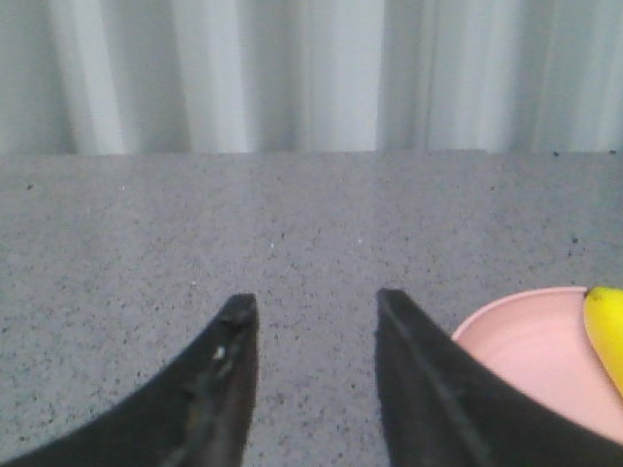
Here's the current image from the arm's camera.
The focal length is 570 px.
Prompt: Answer this for the image: the spot at column 315, row 278 closer to the camera than the spot at column 244, row 9? Answer yes or no.
Response: yes

Prompt: What's the range from the camera to the spot at column 166, row 337?
Response: 15 inches

Prompt: The spot at column 68, row 158 is how far from the camera?
Response: 26 inches

Prompt: Distance from camera: which is greater, the spot at column 520, row 77 or the spot at column 310, row 461?
Response: the spot at column 520, row 77

Prompt: What distance separates the spot at column 244, row 9 from the spot at column 68, row 158?
Response: 10 inches

Prompt: Is the spot at column 190, row 264 less than 13 inches away from where the picture was taken? Answer yes or no.
Response: no

